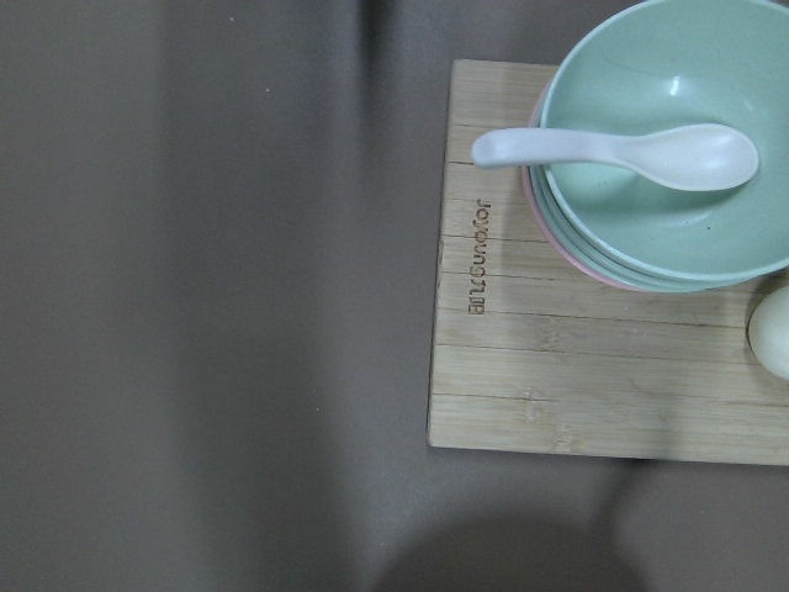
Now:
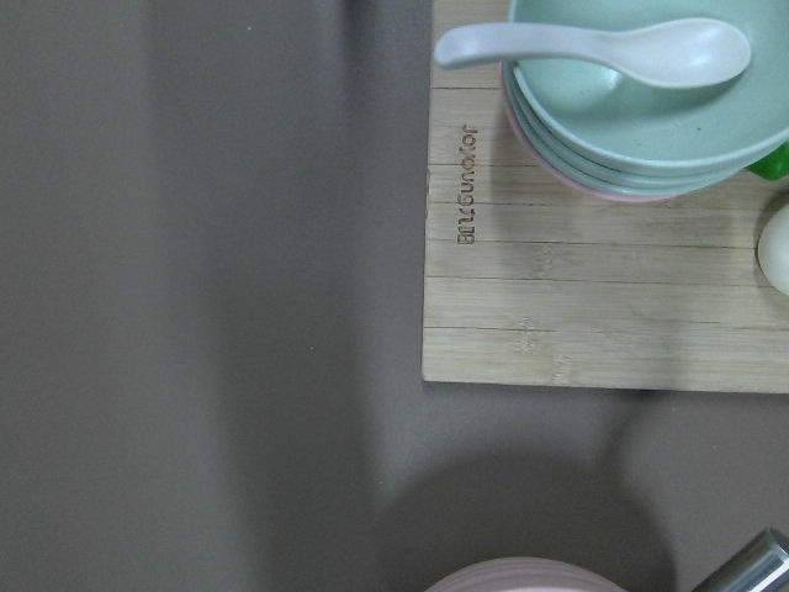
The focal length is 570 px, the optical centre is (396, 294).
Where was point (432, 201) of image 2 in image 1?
[444, 271]
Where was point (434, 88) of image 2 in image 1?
[450, 162]
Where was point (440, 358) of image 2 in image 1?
[447, 424]
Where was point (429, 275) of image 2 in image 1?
[439, 343]
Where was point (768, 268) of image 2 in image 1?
[758, 348]
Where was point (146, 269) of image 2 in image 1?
[152, 325]
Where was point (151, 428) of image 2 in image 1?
[150, 486]
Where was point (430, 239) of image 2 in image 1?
[441, 308]
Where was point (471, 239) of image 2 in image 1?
[481, 310]
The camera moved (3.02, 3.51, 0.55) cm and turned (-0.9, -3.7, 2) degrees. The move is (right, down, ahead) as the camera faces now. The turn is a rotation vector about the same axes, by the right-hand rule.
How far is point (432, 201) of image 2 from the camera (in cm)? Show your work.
Same point in image 1: (444, 271)
Lens distortion: small
Without the rotation = (444, 271) rotated by (0.9, 3.7, -2) degrees = (480, 259)
Parallax in y = 259 - 201 = 58 px
Pixels from centre = 259 - 294 = -35 px
Depth = (focal length · move down - pixels from centre · move ahead) / parallax = (570 · 3.51 - (-35) · 0.55) / 58 = (2000.7 - (-19.25)) / 58 = 2019.95 / 58 = 34.8 cm
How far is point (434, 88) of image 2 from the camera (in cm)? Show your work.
Same point in image 1: (450, 162)
Lens distortion: small
Without the rotation = (450, 162) rotated by (0.9, 3.7, -2) degrees = (483, 149)
Parallax in y = 149 - 88 = 61 px
Pixels from centre = 149 - 294 = -145 px
Depth = (focal length · move down - pixels from centre · move ahead) / parallax = (570 · 3.51 - (-145) · 0.55) / 61 = (2000.7 - (-79.75)) / 61 = 2080.45 / 61 = 34.1 cm
